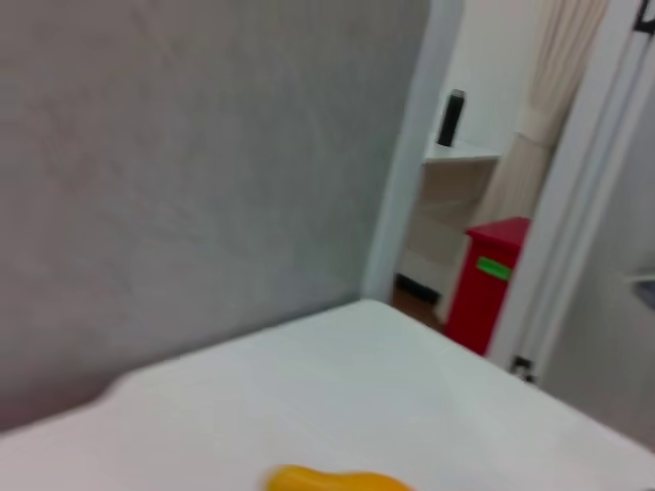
Estimate the distance that separates point (354, 30) and point (500, 191). Answer in centimetres. Leave out the unit.

156.6

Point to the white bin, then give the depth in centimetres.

not found

Point to the red bin, then give the depth in centimetres.

(489, 284), 182.5 centimeters

Quick one: depth of point (98, 380)? Answer in centimetres. Leave out the unit.

53.2

